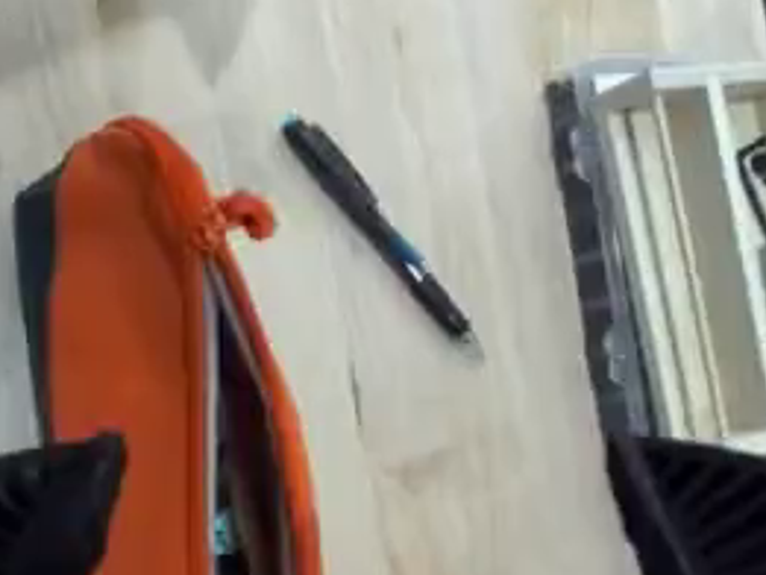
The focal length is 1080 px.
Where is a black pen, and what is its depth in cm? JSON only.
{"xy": [315, 148], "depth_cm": 48.0}
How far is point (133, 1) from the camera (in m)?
0.458
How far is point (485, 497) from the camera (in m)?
0.516
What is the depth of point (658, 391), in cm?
51.7
